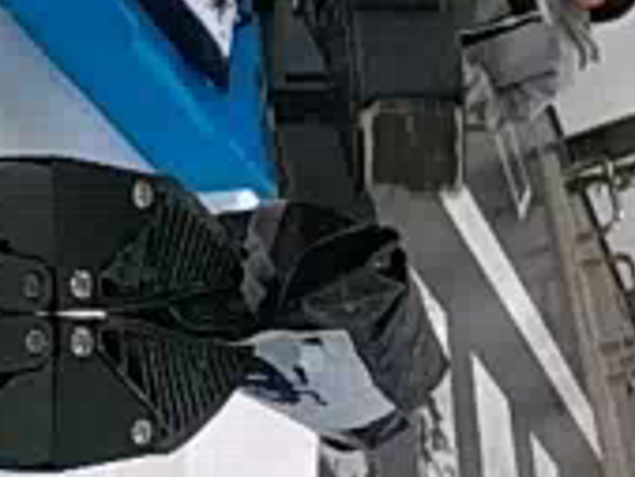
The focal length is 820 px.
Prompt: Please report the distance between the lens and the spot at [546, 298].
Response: Close to 663.1 cm.

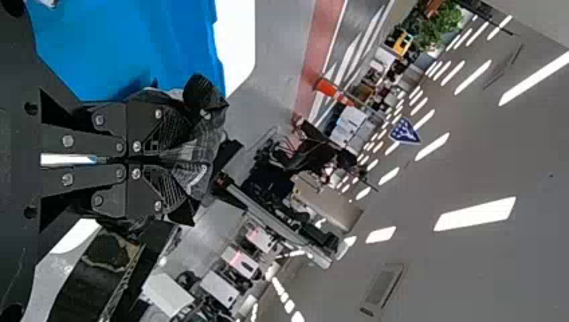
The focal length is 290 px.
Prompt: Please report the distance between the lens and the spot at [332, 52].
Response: Close to 459.0 cm.

